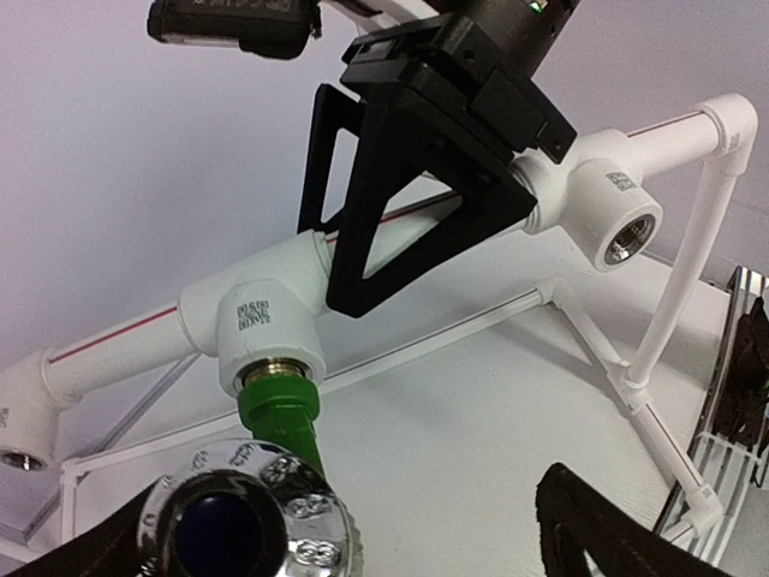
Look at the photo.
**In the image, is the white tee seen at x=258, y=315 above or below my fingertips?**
above

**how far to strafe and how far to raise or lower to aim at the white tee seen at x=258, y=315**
left: 3.9 centimetres / up: 1.9 centimetres

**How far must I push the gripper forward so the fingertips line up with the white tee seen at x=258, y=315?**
5.3 centimetres

